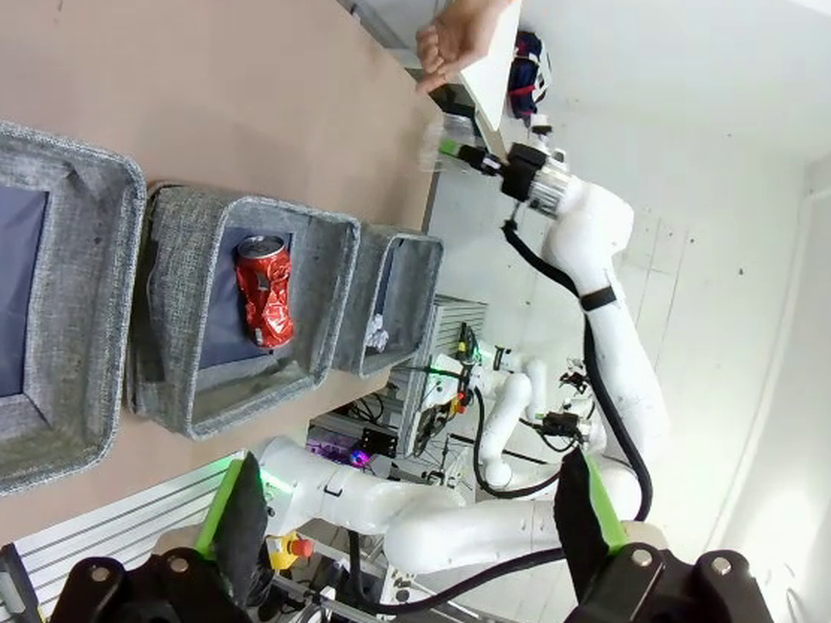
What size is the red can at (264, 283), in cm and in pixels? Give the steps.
Physical size ≈ 12.6 cm
Edge pixels: (262, 236), (267, 346)
Apparent size = √((267 − 262)² + (346 − 236)²) = 110 px
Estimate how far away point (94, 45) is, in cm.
33.4
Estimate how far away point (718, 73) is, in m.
2.160
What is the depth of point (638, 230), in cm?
329.9
